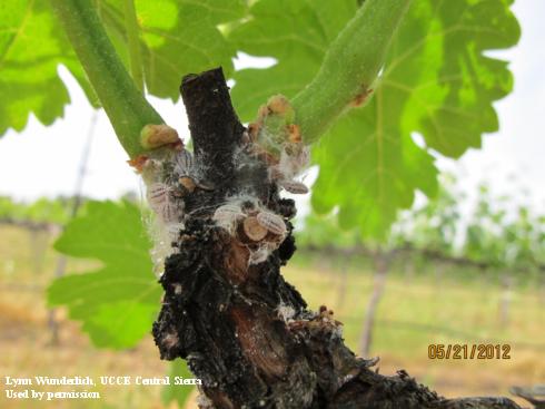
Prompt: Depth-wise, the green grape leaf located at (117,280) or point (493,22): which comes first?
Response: point (493,22)

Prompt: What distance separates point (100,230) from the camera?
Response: 0.23 metres

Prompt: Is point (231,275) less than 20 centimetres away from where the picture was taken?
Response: yes

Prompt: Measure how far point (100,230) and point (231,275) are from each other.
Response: 0.11 metres

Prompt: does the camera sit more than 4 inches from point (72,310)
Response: yes

